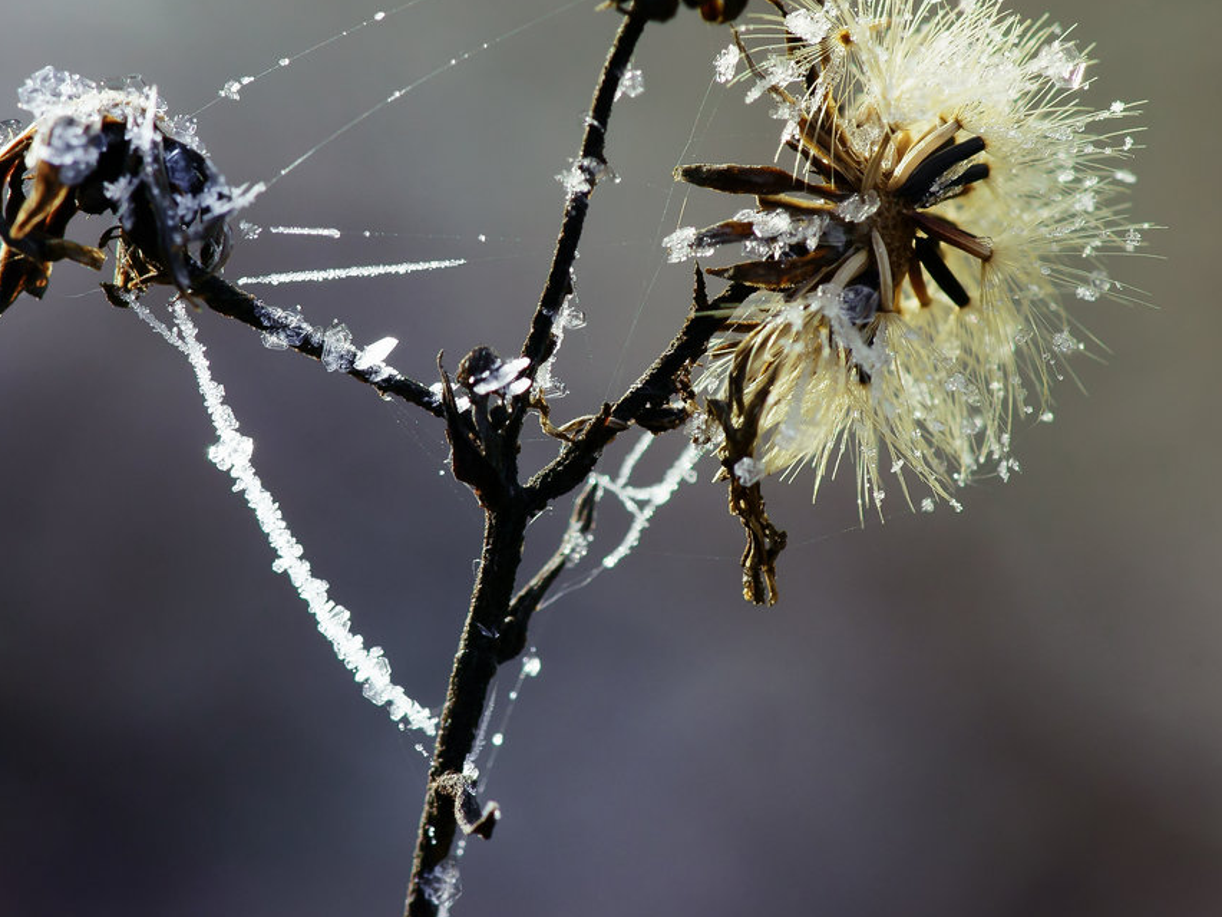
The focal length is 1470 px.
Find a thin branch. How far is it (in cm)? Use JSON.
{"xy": [578, 195], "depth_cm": 5.1}
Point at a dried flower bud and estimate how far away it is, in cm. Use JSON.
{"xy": [101, 181], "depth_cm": 5.3}
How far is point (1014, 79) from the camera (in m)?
0.064
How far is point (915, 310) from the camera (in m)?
0.063
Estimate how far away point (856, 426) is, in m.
0.063
